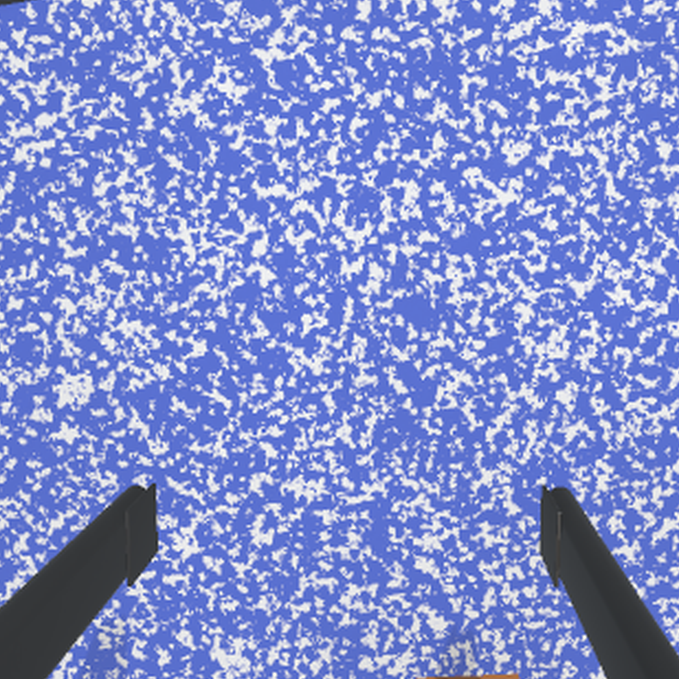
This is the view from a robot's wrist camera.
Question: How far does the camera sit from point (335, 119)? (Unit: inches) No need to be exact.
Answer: About 6 inches.

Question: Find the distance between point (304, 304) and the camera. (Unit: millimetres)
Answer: About 168 millimetres.

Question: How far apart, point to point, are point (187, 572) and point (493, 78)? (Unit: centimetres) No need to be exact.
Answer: About 13 centimetres.

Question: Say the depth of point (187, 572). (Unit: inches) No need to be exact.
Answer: About 7 inches.

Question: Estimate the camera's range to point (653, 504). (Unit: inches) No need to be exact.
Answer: About 7 inches.

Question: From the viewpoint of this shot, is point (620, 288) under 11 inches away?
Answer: Yep.

